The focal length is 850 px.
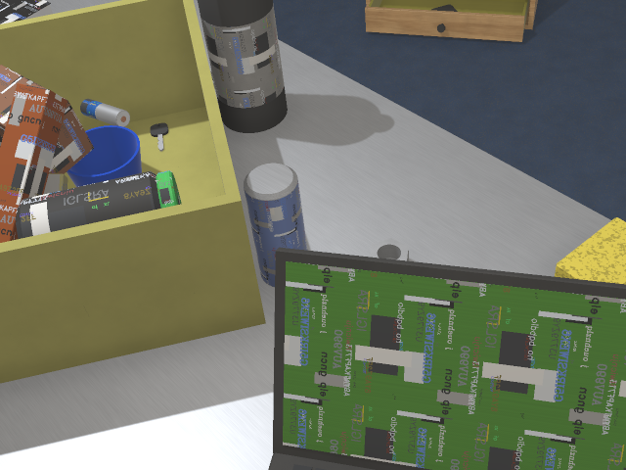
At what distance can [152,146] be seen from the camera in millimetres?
1085

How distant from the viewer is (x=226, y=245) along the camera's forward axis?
0.778m

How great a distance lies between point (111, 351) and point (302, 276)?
0.854 feet

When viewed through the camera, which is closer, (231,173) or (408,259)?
(231,173)

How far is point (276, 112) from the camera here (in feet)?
3.558

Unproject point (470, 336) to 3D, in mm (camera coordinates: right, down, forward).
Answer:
(123, 79, 668)

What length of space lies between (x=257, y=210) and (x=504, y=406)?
294mm

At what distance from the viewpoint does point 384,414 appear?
70.7 centimetres

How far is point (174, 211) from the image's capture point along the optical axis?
0.744 metres

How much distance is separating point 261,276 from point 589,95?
190.5 cm

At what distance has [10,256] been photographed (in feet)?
2.399

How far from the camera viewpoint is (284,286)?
0.695m

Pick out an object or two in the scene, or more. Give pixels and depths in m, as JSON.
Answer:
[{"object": "key", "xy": [158, 133], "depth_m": 1.097}, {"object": "can", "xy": [274, 213], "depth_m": 0.815}, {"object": "sponge", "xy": [615, 257], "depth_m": 0.845}, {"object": "box", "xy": [21, 161], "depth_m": 0.828}]

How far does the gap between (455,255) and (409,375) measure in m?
0.247

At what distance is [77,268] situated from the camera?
75.8 centimetres

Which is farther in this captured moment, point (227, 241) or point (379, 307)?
point (227, 241)

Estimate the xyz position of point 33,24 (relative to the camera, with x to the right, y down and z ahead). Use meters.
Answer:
(-0.332, -0.249, 1.004)

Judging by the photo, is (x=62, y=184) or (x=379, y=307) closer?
(x=379, y=307)
